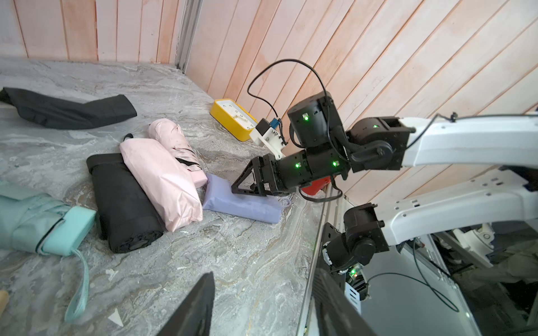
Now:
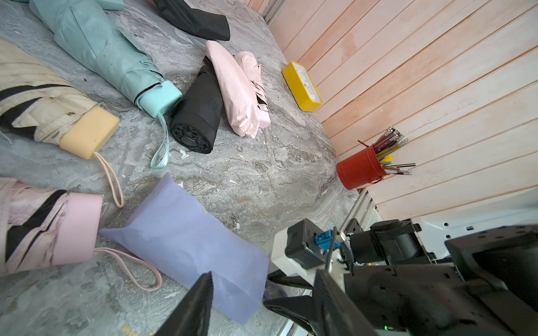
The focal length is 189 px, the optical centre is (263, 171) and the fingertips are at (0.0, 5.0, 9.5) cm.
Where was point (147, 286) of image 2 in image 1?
out of view
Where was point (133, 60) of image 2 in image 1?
[18, 212]
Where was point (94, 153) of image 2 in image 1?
out of view
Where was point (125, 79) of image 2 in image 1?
[14, 238]
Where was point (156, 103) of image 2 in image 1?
[64, 242]
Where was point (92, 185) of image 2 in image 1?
out of view
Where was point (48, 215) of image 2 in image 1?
out of view
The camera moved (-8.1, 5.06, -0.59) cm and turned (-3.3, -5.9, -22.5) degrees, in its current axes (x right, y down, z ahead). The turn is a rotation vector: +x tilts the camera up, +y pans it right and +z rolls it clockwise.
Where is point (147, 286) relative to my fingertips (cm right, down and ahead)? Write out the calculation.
Same point in image 1: out of view, so can't triangulate
Depth ~ 18.3 cm
Right of the camera ~ -11.3 cm
Down from the camera ~ 10.4 cm
From the fingertips = (right, down, depth) - fingertips = (-11.3, 10.4, 18.3) - (0.0, 5.0, 9.5) = (-11.3, 5.4, 8.8) cm
Between the fingers? no
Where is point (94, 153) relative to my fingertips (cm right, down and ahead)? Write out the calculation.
Same point in image 1: out of view, so can't triangulate
Depth ~ 18.1 cm
Right of the camera = (x - centre x) * depth / focal length = (94 - 263) * 18.1 / 189 = -16.2 cm
Down from the camera = (y - centre y) * depth / focal length = (153 - 171) * 18.1 / 189 = -1.7 cm
From the fingertips = (right, down, depth) - fingertips = (-16.2, -1.7, 18.1) - (0.0, 5.0, 9.5) = (-16.2, -6.7, 8.6) cm
Between the fingers? no
